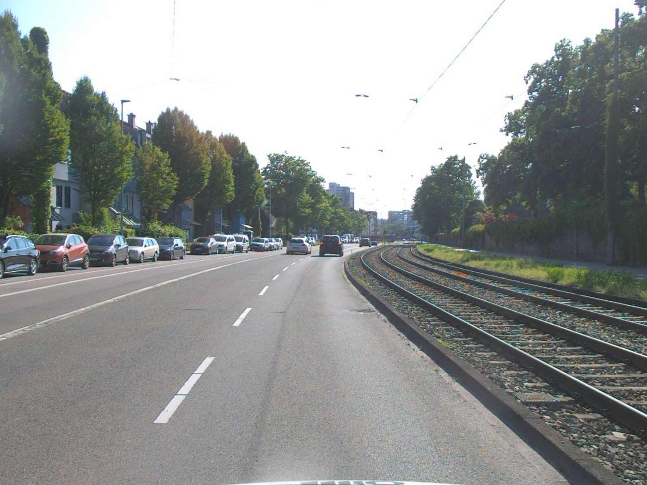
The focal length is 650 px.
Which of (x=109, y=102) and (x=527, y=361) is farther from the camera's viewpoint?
(x=109, y=102)

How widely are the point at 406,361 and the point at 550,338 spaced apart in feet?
11.3

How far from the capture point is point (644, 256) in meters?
30.2

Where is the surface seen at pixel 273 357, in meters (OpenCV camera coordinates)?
(-0.63, 1.39, 8.30)

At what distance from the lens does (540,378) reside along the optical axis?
7.43m

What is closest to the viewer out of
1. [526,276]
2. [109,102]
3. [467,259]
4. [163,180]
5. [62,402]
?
[62,402]

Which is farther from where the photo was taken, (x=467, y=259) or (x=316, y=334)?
(x=467, y=259)

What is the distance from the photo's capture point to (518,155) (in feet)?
191

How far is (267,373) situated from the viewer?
24.0 feet

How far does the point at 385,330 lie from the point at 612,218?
25743 mm

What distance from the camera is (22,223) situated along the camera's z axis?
31954 mm

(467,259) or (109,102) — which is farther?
(109,102)

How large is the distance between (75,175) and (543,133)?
107ft

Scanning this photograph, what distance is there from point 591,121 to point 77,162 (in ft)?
115

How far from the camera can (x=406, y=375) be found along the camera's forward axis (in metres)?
7.31

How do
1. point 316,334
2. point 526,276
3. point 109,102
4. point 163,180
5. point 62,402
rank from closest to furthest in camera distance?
point 62,402 → point 316,334 → point 526,276 → point 109,102 → point 163,180

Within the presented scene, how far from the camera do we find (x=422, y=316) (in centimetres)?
1260

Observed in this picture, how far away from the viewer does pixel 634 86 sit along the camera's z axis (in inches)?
1437

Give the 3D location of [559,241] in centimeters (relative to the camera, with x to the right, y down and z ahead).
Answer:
(1603, -8, 4441)

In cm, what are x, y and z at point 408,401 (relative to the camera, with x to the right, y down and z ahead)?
(80, 143, 619)

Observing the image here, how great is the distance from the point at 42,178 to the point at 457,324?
90.2 feet

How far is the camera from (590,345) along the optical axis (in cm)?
978

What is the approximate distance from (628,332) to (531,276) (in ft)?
42.0
